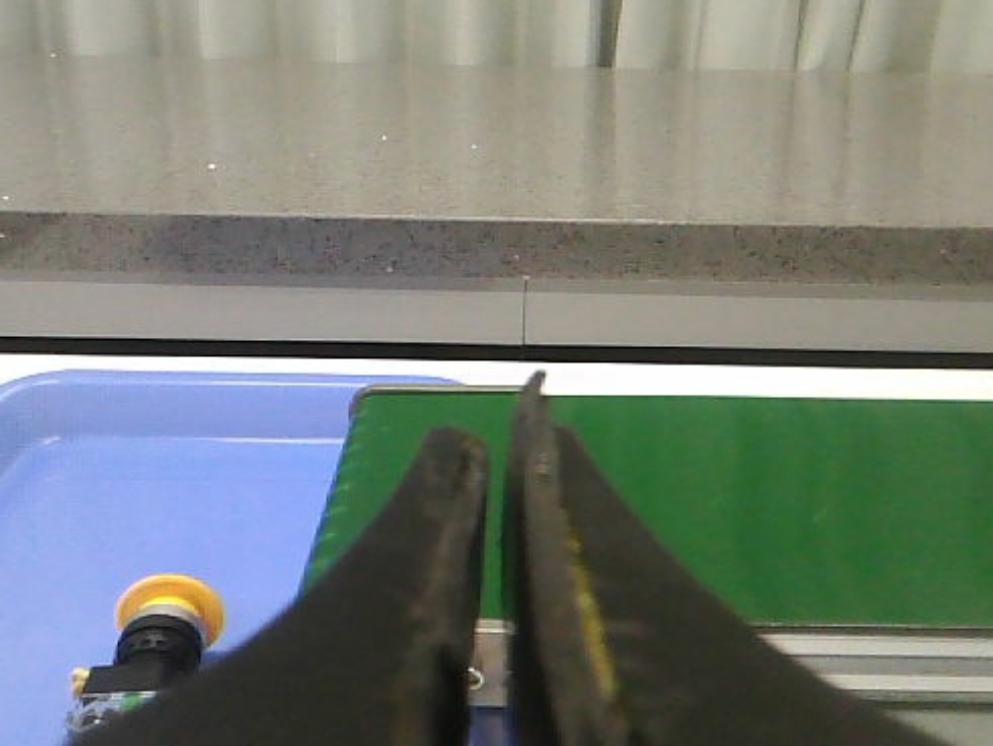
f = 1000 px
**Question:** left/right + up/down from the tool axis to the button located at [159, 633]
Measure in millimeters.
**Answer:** 117 mm left and 172 mm down, roughly.

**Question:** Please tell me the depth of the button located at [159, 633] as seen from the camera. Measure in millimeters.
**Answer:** I'd estimate 352 mm.

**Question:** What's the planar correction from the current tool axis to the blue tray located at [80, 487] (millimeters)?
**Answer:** Go 200 mm left and 199 mm down.

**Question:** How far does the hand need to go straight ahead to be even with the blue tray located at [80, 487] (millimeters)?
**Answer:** 323 mm forward.

